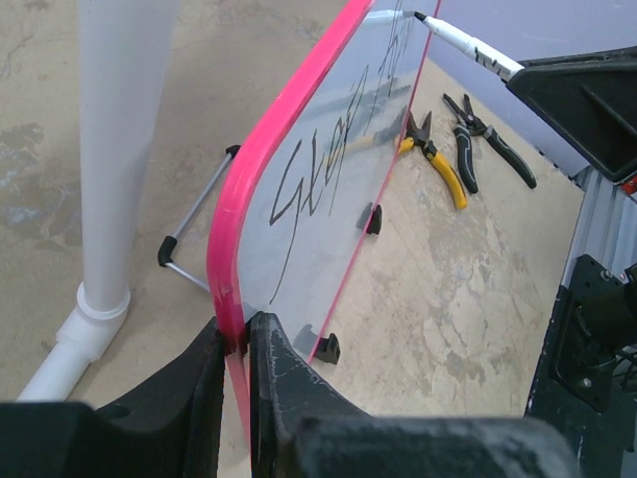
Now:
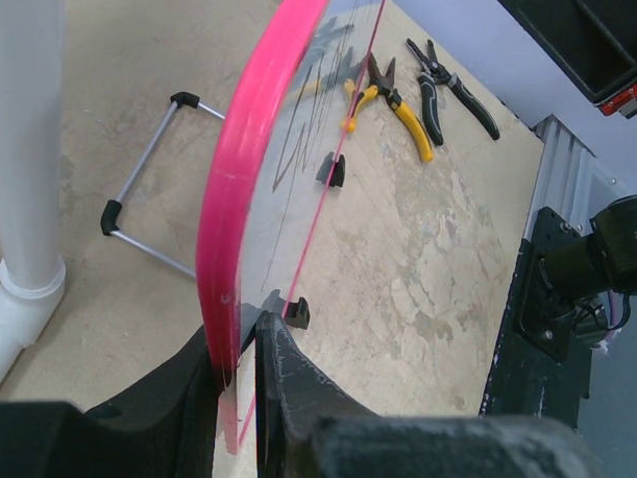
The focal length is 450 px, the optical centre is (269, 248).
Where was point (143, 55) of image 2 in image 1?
[201, 113]
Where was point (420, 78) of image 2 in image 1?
[456, 130]
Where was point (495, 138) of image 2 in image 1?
[532, 186]
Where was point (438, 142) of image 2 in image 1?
[472, 190]
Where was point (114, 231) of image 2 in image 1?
[168, 263]
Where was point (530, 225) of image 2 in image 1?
[568, 273]
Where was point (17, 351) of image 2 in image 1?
[85, 364]
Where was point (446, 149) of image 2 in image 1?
[481, 197]
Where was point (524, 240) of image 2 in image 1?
[562, 287]
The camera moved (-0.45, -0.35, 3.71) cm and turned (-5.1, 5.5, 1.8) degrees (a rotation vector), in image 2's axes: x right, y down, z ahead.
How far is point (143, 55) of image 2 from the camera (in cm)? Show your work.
In image 1: (201, 113)
Lens distortion: small
Corrected for the turn = (201, 113) rotated by (5.1, -5.5, -1.8) degrees = (148, 68)
Shift in y = 68 - 55 = 13 px
Pixels from centre = 68 - 248 = -180 px
Depth = (focal length * move down - pixels from centre * move ahead) / shift = (450 * (-0.35) - (-180) * 3.71) / 13 = (-157.5 - (-667.8)) / 13 = 510.3 / 13 = 39.3 cm
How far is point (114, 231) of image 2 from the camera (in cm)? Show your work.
In image 1: (168, 263)
Lens distortion: small
Corrected for the turn = (168, 263) rotated by (5.1, -5.5, -1.8) degrees = (121, 227)
Shift in x = 121 - 114 = 7 px, too small to triangulate
Depth: about 32.4 cm
